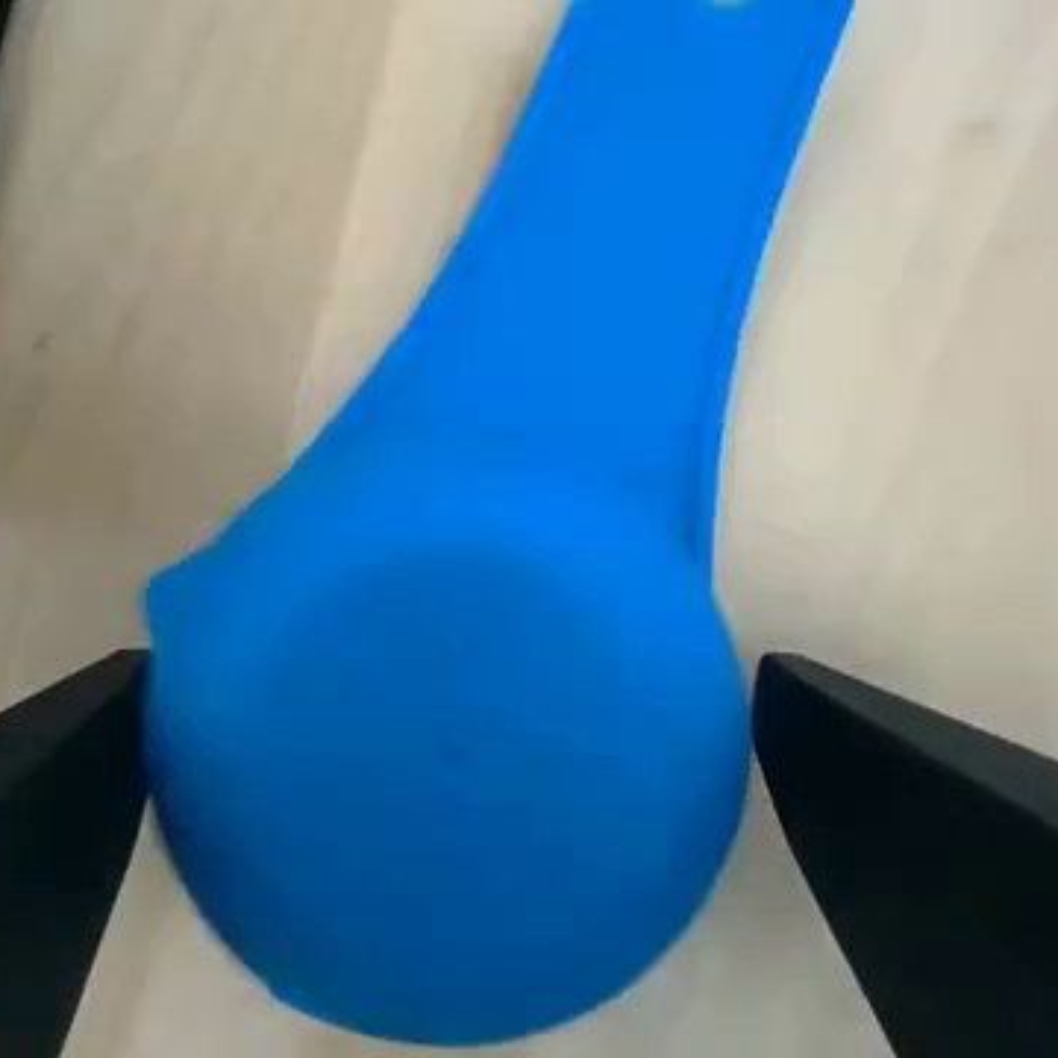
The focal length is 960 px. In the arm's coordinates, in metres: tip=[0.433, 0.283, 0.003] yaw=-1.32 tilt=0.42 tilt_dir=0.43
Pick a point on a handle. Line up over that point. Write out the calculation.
Handle: at (680, 177)
Where the gripper would land: (480, 691)
Offset right in the picture: about 0.024 m
Offset up in the picture: about 0.060 m
Picture right, in the arm's axes = (cos(yaw), sin(yaw)) = (cos(-1.32), sin(-1.32)) = (0.248, -0.969)
Picture up, in the arm's axes = (-sin(yaw), cos(yaw)) = (0.969, 0.248)
Move = offset right * picture right + offset up * picture up = 0.024 * (0.248, -0.969) + 0.060 * (0.969, 0.248) = (0.064, -0.008) m
Target = tip + move = (0.433, 0.283) + (0.064, -0.008) = (0.497, 0.275) m
Distance to move = sqrt(0.064^2 + (-0.008)^2) = 0.064 m
Lined up before the move (within 0.02 m)? 0.064 >= 0.02, so no
